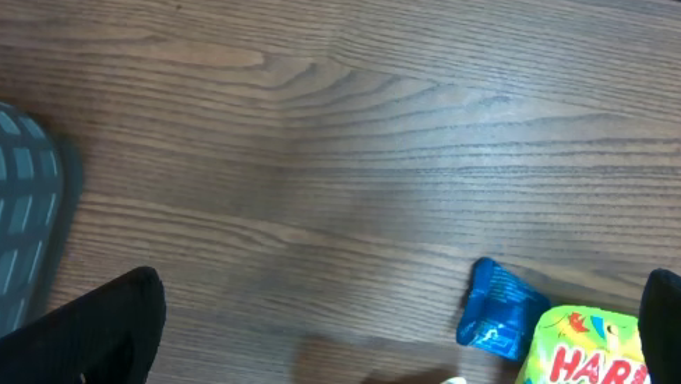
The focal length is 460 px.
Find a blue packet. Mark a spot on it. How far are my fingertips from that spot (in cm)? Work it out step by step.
Where the fingertips would meet: at (391, 295), depth ≈ 9.5 cm
Blue packet: at (504, 305), depth ≈ 31.3 cm
Ahead = object depth - fingertip depth = 31.3 - 9.5 = 21.8 cm
Right of the fingertips ≈ 7.6 cm
Down from the fingertips ≈ 8.4 cm
Distance = √(ahead² + right² + down²) = √(21.8² + 7.6² + 8.4²) = 24.6 cm
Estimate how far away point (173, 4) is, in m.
0.339
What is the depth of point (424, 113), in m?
0.342
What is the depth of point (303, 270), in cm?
33.2
